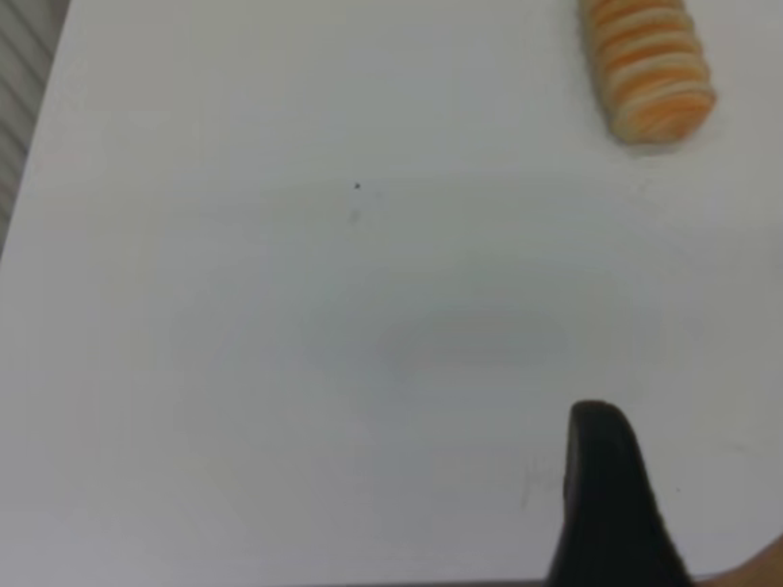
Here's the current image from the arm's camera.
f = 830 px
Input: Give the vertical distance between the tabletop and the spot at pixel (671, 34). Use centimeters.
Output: 3.9 centimeters
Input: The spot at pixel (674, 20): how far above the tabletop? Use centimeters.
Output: 3.8 centimeters
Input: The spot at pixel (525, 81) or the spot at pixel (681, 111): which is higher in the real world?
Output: The spot at pixel (681, 111)
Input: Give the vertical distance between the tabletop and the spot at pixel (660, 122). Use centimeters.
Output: 2.8 centimeters
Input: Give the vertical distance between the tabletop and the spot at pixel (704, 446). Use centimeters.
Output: 0.0 centimeters
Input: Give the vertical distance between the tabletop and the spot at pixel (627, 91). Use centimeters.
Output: 3.2 centimeters
